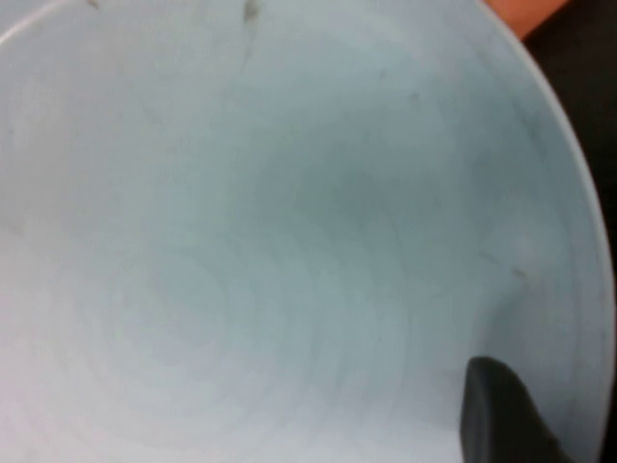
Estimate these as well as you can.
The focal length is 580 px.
### Find the depth of pixel column 449, row 184. In cm, please. Roughly is fine.
Around 15 centimetres.

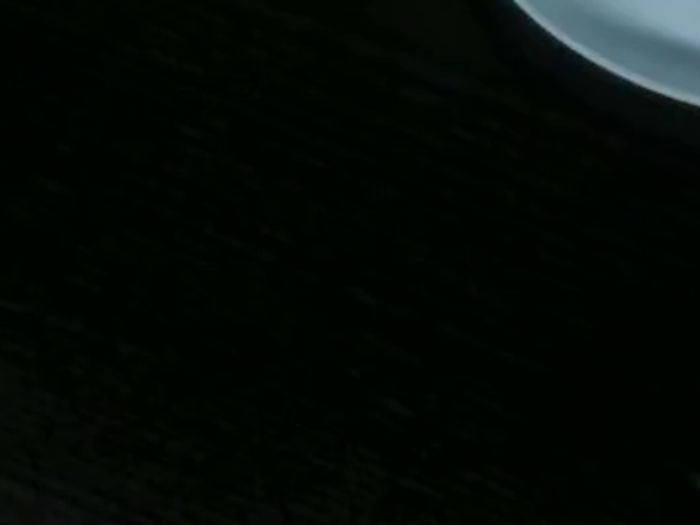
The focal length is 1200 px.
### Find the depth of pixel column 384, row 460. In cm, please. Roughly is fine.
Around 31 centimetres.

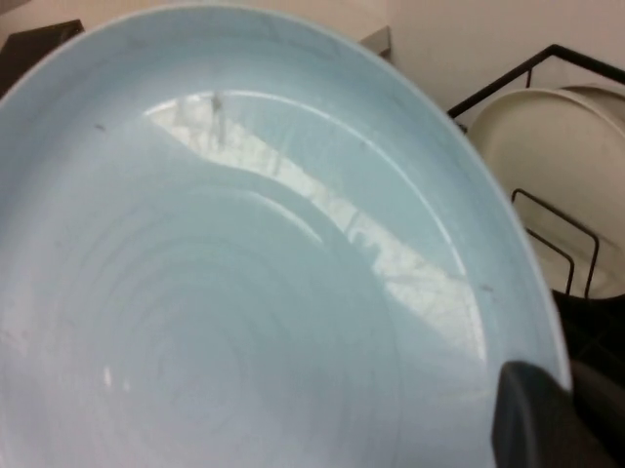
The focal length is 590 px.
### Find the depth of pixel column 188, row 447. In cm, please. Roughly is fine.
Around 16 centimetres.

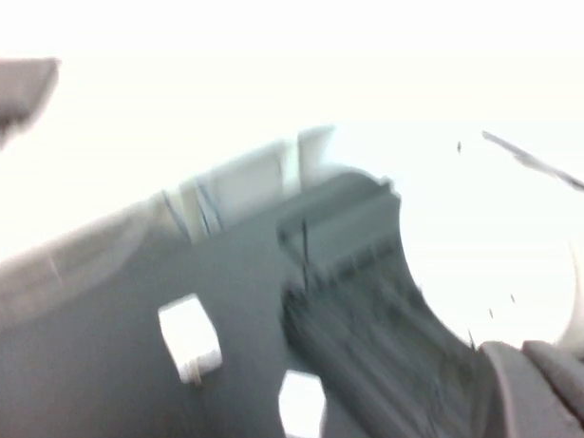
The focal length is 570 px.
### Find the depth of pixel column 132, row 296. In cm, please. Roughly is fine.
Around 69 centimetres.

